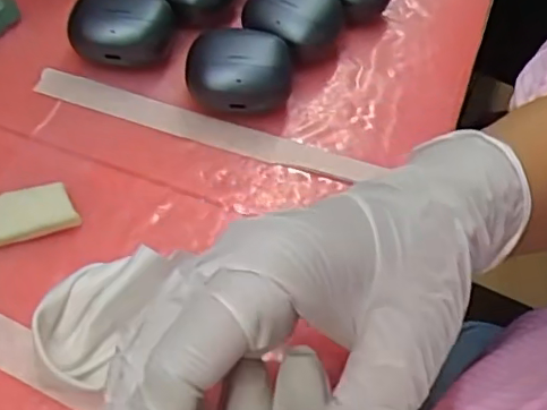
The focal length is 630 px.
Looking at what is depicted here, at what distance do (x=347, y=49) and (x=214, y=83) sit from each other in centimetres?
10.3

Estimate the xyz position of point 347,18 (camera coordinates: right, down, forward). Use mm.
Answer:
(45, -113, 387)

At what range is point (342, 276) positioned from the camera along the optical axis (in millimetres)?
176

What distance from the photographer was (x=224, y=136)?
0.34 meters

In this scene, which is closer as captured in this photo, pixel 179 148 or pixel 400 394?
pixel 400 394

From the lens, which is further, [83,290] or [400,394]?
[83,290]

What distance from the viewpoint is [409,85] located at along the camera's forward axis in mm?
369

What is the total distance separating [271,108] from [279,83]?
14 mm

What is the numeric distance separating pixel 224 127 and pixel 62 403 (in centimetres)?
16.1

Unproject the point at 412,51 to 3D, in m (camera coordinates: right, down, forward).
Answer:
(0.084, -0.092, 0.384)

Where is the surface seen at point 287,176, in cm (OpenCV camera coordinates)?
(0.7, -1.5, 31.9)

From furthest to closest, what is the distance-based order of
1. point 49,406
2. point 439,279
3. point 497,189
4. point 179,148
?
point 179,148 > point 49,406 > point 497,189 > point 439,279

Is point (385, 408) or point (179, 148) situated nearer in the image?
point (385, 408)

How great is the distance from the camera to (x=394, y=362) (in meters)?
0.17

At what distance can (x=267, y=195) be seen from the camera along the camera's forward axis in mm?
312

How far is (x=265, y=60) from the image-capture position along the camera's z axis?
32.9cm

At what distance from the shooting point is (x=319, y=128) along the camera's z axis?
34.3 cm

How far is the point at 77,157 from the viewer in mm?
317

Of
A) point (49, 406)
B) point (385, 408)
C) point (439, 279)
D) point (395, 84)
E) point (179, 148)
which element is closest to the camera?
point (385, 408)

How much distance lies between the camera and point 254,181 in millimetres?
315

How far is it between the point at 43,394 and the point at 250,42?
0.20 metres

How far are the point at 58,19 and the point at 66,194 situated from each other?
14.2 centimetres

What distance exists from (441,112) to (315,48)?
0.08m
